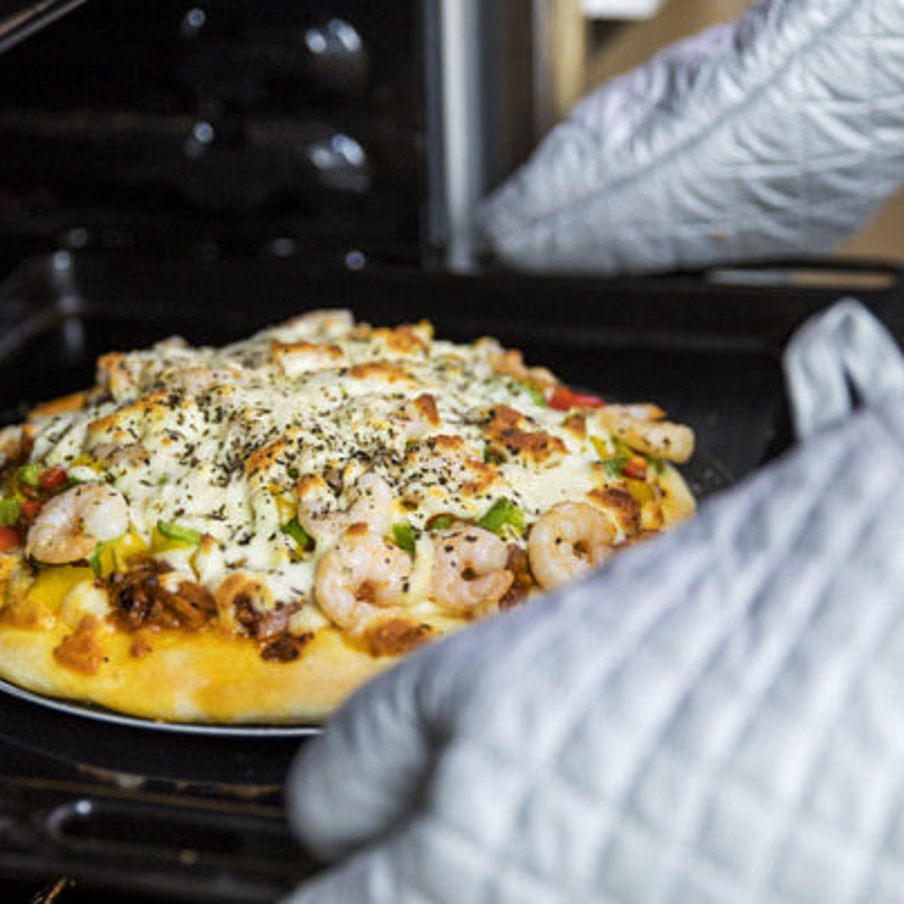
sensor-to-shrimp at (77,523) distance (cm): 80.8
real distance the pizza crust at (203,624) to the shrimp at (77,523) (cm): 5.8
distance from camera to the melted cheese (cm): 84.6
